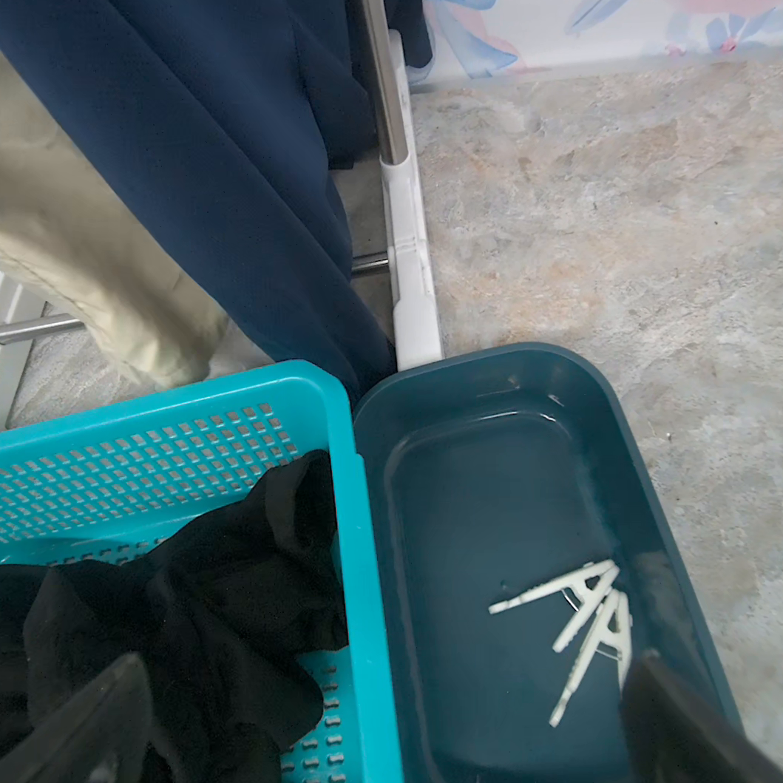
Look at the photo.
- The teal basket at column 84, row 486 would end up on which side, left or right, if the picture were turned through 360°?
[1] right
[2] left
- 2
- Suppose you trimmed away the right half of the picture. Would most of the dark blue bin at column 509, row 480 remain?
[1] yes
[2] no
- 2
